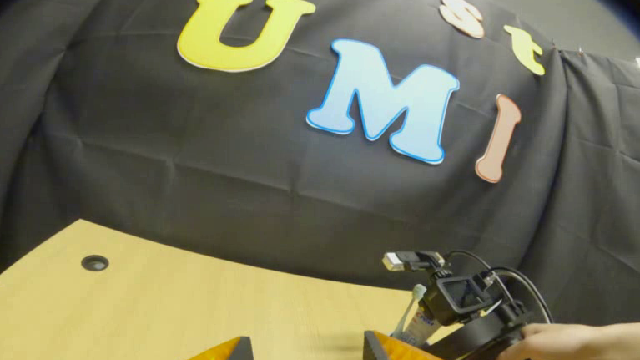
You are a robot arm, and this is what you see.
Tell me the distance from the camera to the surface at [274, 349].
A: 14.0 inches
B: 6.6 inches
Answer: A: 14.0 inches
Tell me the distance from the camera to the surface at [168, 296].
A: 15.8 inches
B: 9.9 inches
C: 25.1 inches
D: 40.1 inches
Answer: A: 15.8 inches
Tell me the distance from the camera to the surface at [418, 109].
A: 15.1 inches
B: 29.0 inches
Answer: B: 29.0 inches
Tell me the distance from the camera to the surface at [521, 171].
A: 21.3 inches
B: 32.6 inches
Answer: B: 32.6 inches
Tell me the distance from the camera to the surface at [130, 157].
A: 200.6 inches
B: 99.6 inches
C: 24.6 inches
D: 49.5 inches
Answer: C: 24.6 inches
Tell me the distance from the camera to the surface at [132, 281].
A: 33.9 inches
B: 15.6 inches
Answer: B: 15.6 inches
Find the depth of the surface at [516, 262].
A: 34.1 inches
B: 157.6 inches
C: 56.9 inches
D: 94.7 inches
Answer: A: 34.1 inches
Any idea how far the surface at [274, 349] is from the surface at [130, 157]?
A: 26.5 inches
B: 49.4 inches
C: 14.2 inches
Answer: A: 26.5 inches
